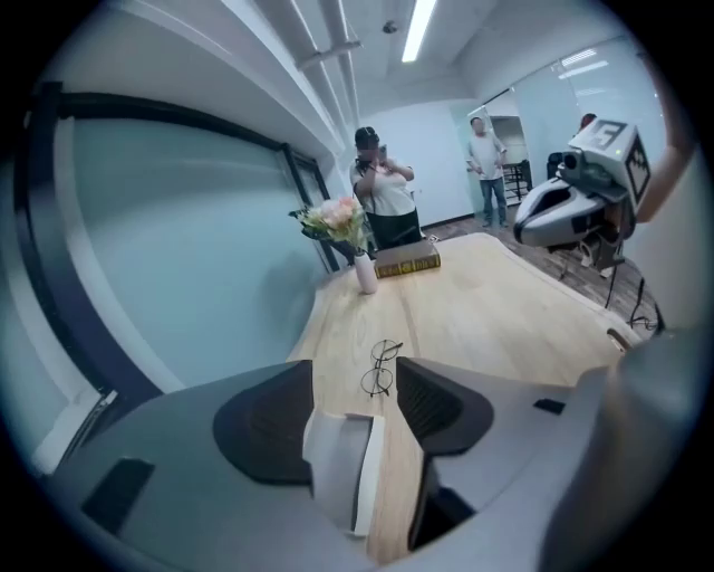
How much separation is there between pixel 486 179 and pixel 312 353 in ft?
12.65

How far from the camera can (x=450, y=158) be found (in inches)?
102.48

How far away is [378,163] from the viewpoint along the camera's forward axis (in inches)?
40.52

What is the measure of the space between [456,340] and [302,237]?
1365 millimetres

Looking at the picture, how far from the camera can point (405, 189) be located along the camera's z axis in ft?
3.81

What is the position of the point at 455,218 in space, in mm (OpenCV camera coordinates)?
(2098, -1354, 3128)

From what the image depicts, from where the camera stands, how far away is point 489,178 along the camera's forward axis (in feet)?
7.65

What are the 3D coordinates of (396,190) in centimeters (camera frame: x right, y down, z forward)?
(29.3, -67.4, 112.5)

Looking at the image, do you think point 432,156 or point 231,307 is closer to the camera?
point 231,307

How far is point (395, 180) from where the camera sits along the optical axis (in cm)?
109.0

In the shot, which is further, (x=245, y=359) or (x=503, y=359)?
(x=245, y=359)

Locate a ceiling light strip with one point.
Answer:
[421,28]

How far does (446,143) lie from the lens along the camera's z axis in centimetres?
248.6

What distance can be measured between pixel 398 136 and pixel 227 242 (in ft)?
11.47

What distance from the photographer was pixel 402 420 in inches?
7.76

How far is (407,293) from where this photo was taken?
18.26 inches

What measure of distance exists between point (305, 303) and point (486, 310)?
1.07 metres

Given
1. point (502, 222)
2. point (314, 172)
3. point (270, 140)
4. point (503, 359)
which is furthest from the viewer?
point (502, 222)
